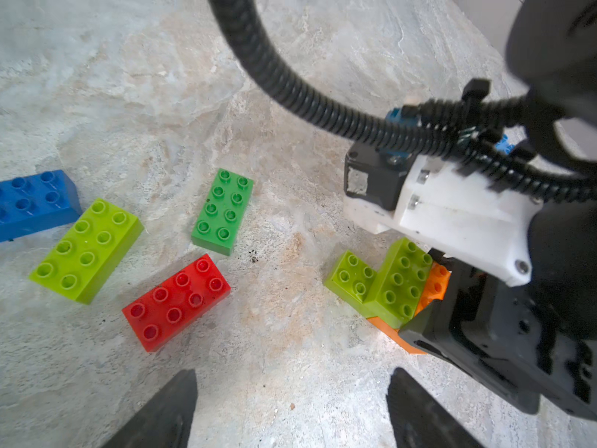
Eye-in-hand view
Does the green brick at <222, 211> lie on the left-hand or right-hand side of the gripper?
left

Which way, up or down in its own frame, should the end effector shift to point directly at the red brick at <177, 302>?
down

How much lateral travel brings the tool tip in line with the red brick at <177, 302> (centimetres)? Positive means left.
+7.8

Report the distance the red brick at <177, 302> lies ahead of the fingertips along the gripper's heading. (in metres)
0.070

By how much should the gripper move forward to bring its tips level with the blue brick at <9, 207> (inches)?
3.6

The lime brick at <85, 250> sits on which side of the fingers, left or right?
left

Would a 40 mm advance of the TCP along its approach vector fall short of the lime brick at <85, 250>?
yes

